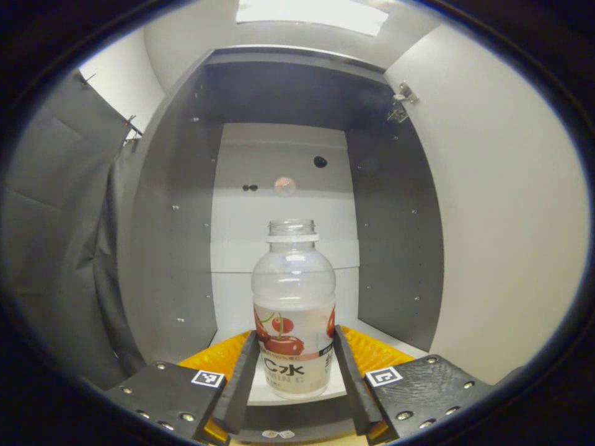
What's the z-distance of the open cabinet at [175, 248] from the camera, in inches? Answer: The depth is 8.9 inches.
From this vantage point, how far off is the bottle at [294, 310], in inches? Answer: Depth: 4.4 inches.
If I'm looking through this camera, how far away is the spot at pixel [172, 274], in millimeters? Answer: Roughly 208 millimeters.
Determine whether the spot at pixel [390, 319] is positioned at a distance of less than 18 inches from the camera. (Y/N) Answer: Y
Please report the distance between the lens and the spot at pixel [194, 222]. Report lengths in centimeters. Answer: The spot at pixel [194, 222] sits about 31.1 centimeters away.
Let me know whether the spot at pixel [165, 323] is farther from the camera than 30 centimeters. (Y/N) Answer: N
